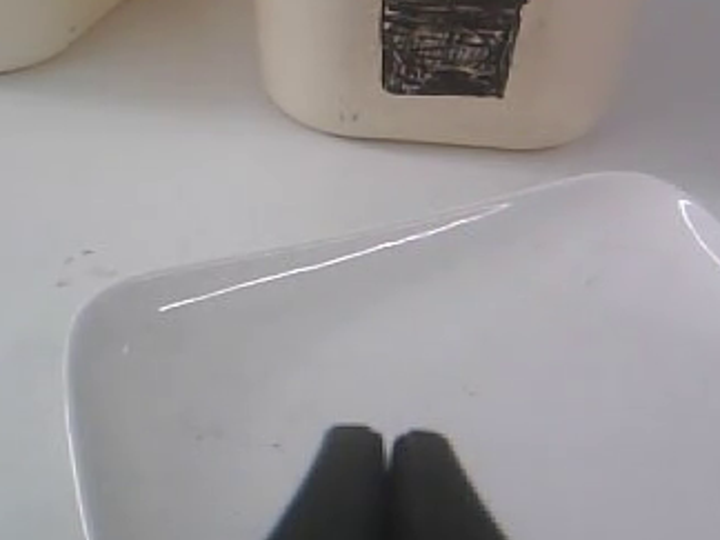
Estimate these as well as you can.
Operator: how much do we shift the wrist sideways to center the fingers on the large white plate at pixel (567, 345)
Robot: Right: 6 centimetres
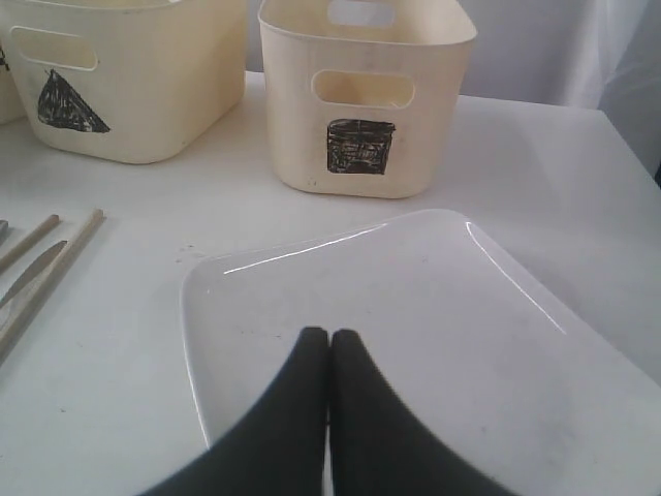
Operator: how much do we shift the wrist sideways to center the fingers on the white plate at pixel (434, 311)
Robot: Right: 8 centimetres
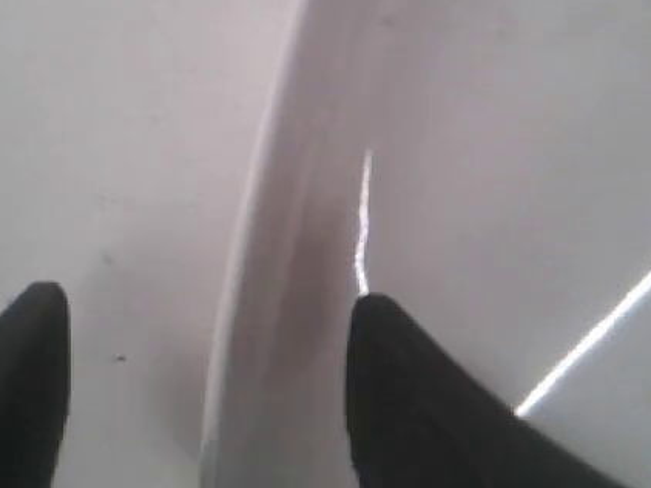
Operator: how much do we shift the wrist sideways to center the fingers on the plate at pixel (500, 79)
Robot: Right: 5 centimetres
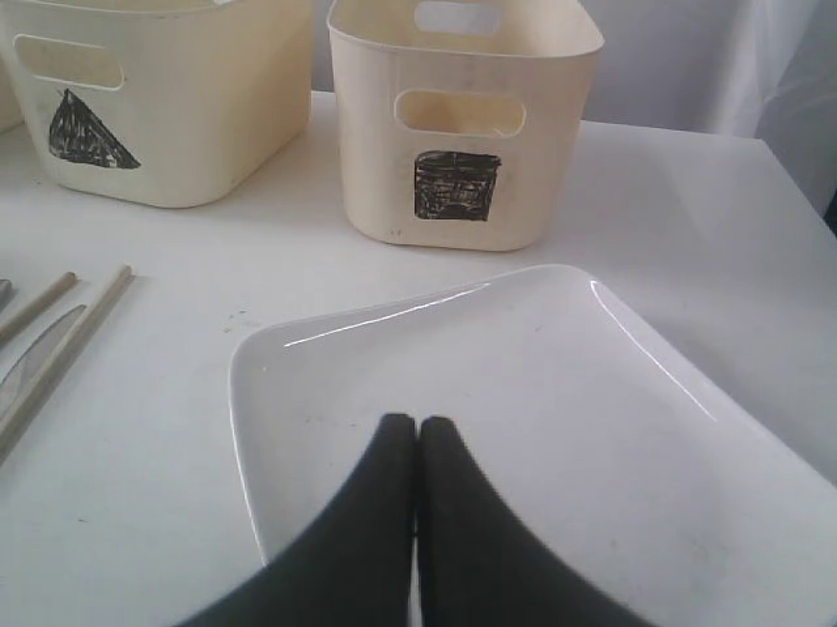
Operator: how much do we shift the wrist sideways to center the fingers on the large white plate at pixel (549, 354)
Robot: Right: 8 centimetres
